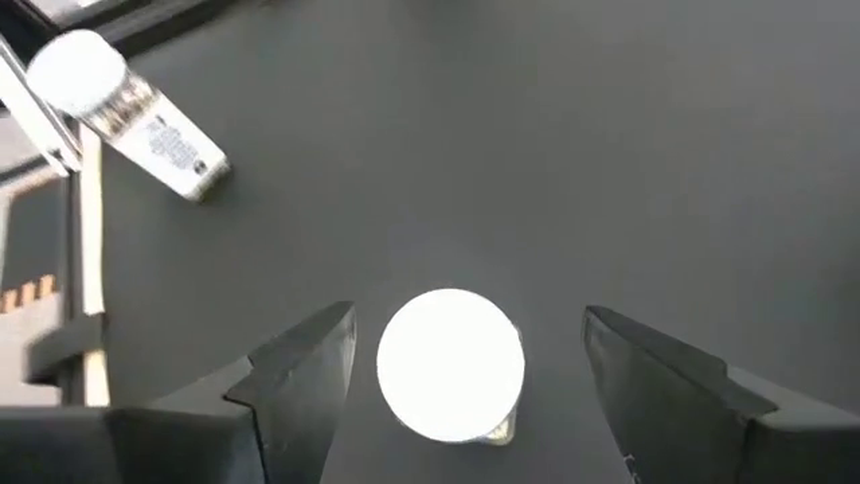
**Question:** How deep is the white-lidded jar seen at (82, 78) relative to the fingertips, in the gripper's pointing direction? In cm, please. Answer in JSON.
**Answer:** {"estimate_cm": 15.0}

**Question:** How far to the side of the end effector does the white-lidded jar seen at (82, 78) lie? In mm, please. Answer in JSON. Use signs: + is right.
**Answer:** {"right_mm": -196}

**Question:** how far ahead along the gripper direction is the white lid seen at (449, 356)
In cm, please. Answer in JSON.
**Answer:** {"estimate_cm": 1.6}

